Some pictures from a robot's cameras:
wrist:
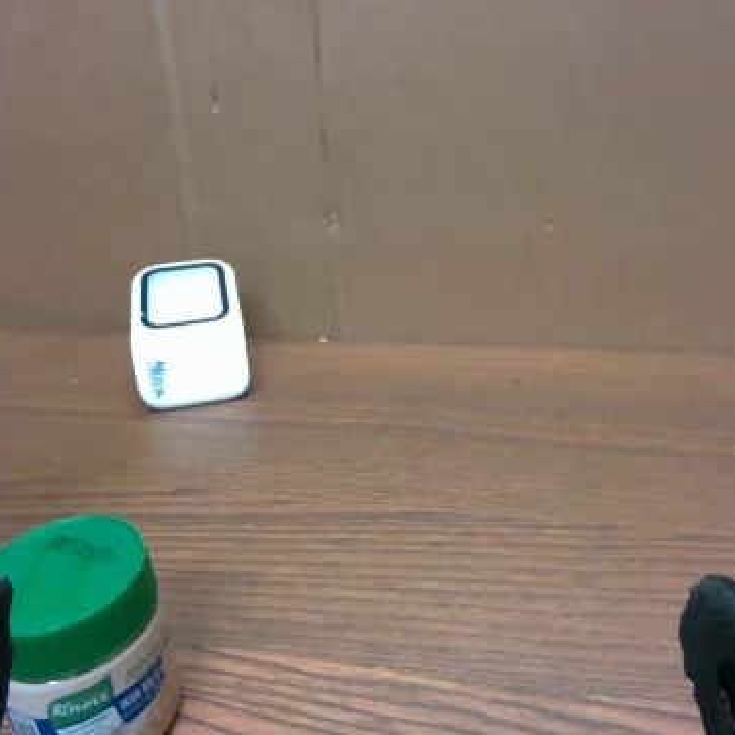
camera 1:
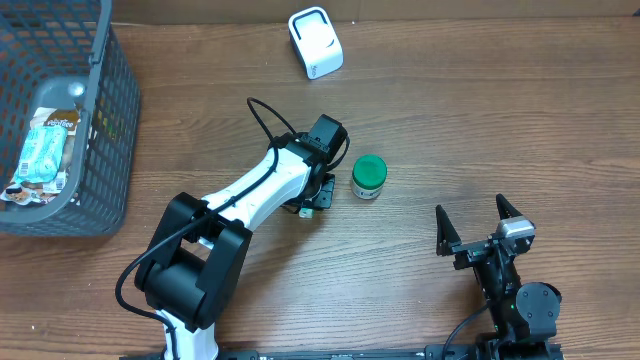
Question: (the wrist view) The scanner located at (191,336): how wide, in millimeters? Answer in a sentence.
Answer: Width-wise, the scanner located at (191,336) comes in at 92 millimetres.

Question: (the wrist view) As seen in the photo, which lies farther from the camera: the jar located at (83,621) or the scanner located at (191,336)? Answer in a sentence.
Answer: Of the jar located at (83,621) and the scanner located at (191,336), the more remote from the camera is the scanner.

